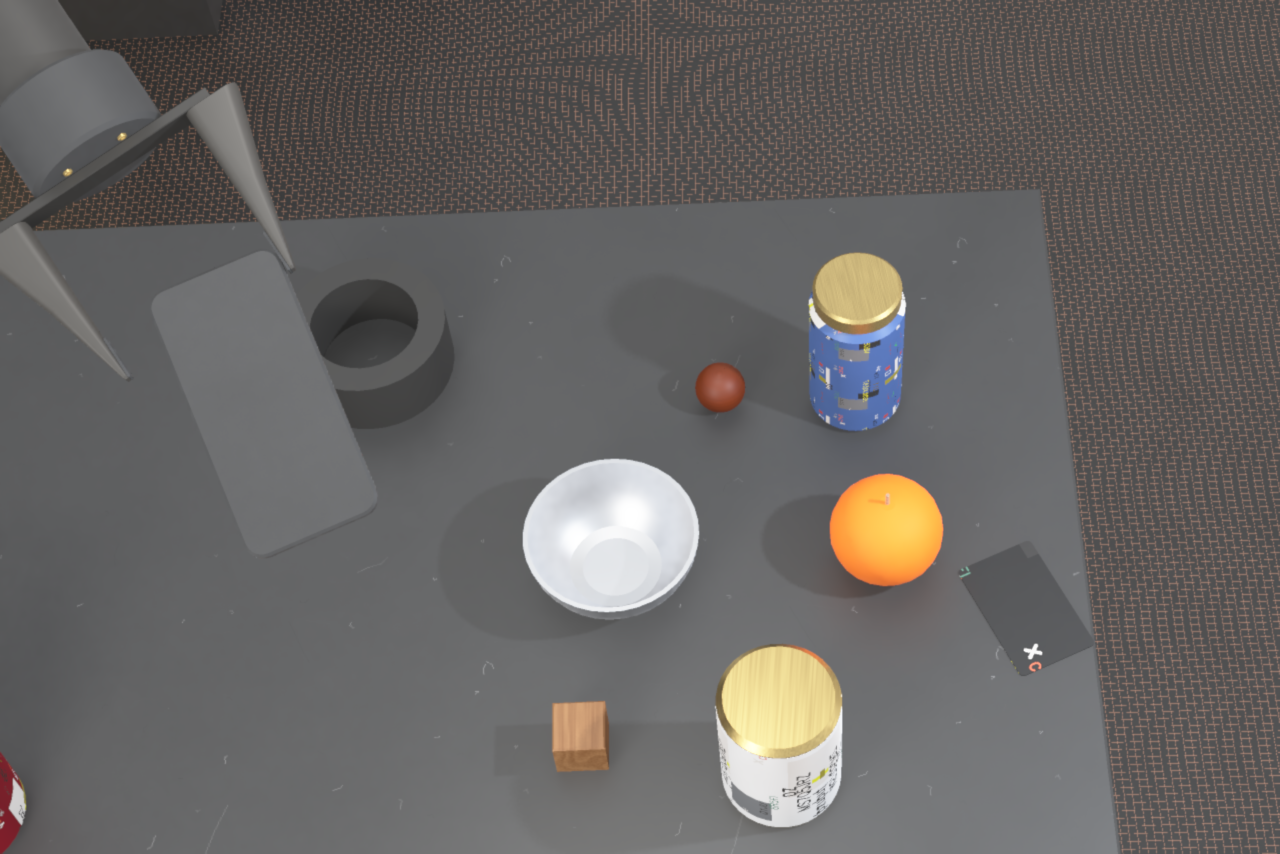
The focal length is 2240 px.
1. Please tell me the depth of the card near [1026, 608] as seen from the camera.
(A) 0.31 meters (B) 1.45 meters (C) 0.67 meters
B
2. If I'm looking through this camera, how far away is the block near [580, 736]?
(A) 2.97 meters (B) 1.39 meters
B
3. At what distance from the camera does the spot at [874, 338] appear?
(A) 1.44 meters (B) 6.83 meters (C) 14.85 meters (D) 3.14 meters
A
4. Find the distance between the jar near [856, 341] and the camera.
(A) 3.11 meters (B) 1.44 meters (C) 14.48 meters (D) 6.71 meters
B
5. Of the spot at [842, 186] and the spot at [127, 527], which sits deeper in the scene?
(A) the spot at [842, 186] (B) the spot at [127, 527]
A
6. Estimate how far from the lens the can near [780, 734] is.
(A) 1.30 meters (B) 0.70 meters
A
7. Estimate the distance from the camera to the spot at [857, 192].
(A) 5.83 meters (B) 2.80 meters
B
